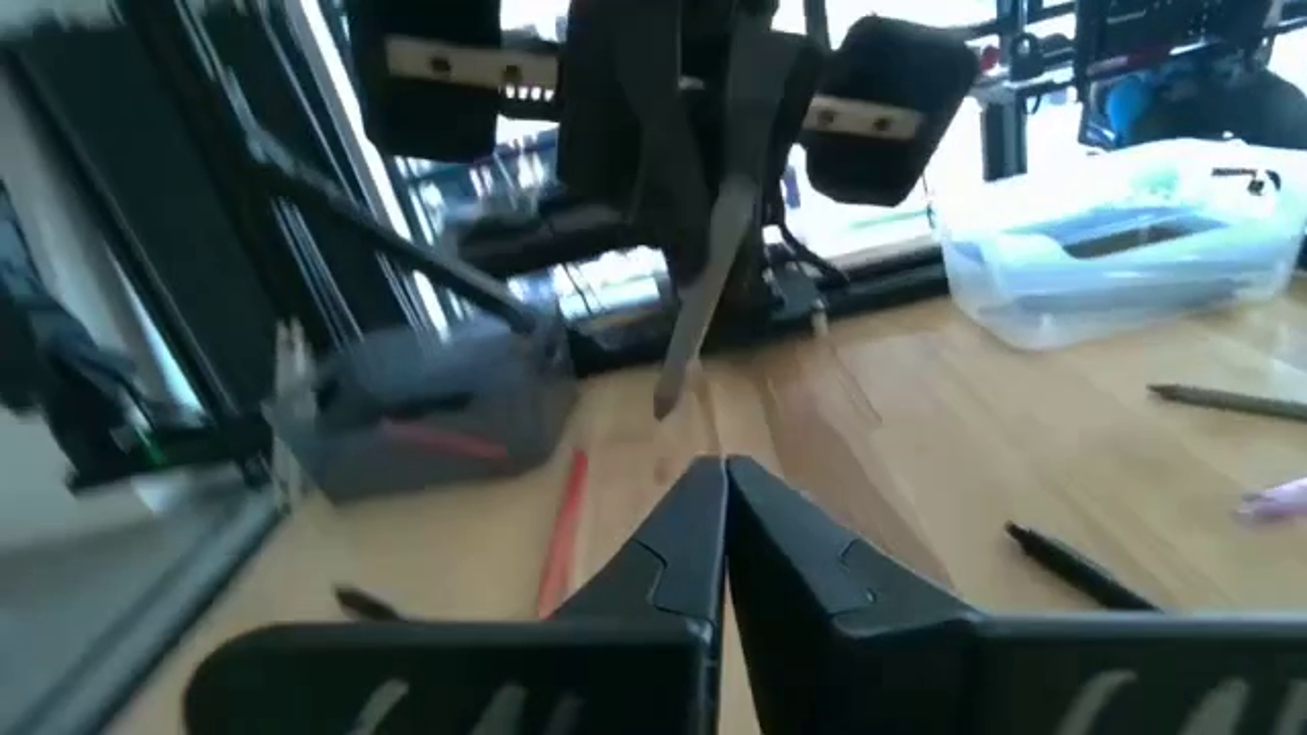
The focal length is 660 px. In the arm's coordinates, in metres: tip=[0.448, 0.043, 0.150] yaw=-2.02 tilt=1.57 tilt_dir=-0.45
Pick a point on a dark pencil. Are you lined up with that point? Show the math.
Dark pencil: pixel (1199, 397)
Where the gripper would land, going straight down: below the picture
Error right in the picture ≈ 0.244 m
Error up in the picture ≈ 0.221 m
Picture right, in the arm's axes = (cos(yaw), sin(yaw)) = (cos(-2.02), sin(-2.02)) = (-0.434, -0.901)
Picture up, in the arm's axes = (-sin(yaw), cos(yaw)) = (0.901, -0.434)
Move = error right × picture right + error up × picture up = 0.244 × (-0.434, -0.901) + 0.221 × (0.901, -0.434) = (0.093, -0.316) m
New position = tip + move = (0.448, 0.043) + (0.093, -0.316) = (0.541, -0.273) m
Length of the move = √(0.093² + (-0.316)²) = 0.329 m
Lined up (within 0.02 m)? 0.329 ≥ 0.02, so no
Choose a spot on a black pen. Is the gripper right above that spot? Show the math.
Black pen: pixel (1046, 550)
Where the gripper would land, going straight down: below the picture
Error right in the picture ≈ 0.119 m
Error up in the picture ≈ 0.136 m
Picture right, in the arm's axes = (cos(yaw), sin(yaw)) = (cos(-2.02), sin(-2.02)) = (-0.434, -0.901)
Picture up, in the arm's axes = (-sin(yaw), cos(yaw)) = (0.901, -0.434)
Move = error right × picture right + error up × picture up = 0.119 × (-0.434, -0.901) + 0.136 × (0.901, -0.434) = (0.071, -0.166) m
New position = tip + move = (0.448, 0.043) + (0.071, -0.166) = (0.519, -0.123) m
Length of the move = √(0.071² + (-0.166)²) = 0.181 m
Lined up (within 0.02 m)? 0.181 ≥ 0.02, so no
